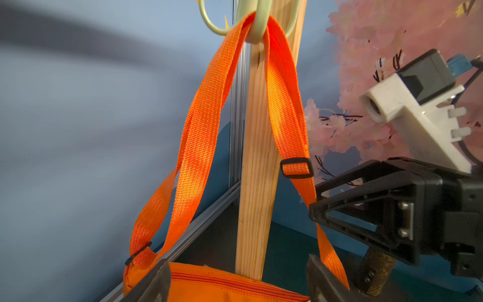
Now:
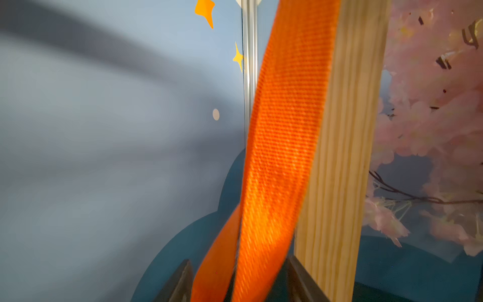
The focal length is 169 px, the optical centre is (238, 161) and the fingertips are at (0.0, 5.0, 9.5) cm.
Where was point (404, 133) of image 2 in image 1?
[333, 135]
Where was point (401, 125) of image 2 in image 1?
[332, 129]
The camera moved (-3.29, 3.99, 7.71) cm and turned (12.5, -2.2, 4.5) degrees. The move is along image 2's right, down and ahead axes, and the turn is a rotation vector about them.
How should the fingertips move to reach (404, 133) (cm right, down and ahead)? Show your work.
Match in image 1: (333, 135)
Lens distortion: small
Without the rotation = (333, 135) rotated by (-12.5, 2.2, -4.5) degrees = (339, 164)
Shift in x = 339 - 404 = -65 px
Pixels from centre = 339 - 238 = 101 px
Depth = (focal length × move right - pixels from centre × move ahead) / shift = (169 × (-3.29) - 101 × 7.71) / (-65) = (-556.01 - 778.71) / (-65) = -1334.72 / (-65) = 20.5 cm
Right of the camera ≈ 20.1 cm
Down from the camera ≈ -3.2 cm
From the fingertips = (right, down, depth) - fingertips = (20.1, -3.2, 20.5) - (0.0, 5.0, 9.5) = (20.1, -8.2, 11.0) cm
Would closing now pinch that exact spot? no
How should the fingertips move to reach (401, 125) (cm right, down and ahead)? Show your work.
Match in image 1: (332, 129)
Lens distortion: small
Without the rotation = (332, 129) rotated by (-12.5, 2.2, -4.5) degrees = (337, 158)
Shift in x = 337 - 401 = -64 px
Pixels from centre = 337 - 238 = 99 px
Depth = (focal length × move right - pixels from centre × move ahead) / shift = (169 × (-3.29) - 99 × 7.71) / (-64) = (-556.01 - 763.29) / (-64) = -1319.3 / (-64) = 20.6 cm
Right of the camera ≈ 19.8 cm
Down from the camera ≈ -4.1 cm
From the fingertips = (right, down, depth) - fingertips = (19.8, -4.1, 20.6) - (0.0, 5.0, 9.5) = (19.8, -9.1, 11.1) cm
Would closing now pinch that exact spot? no
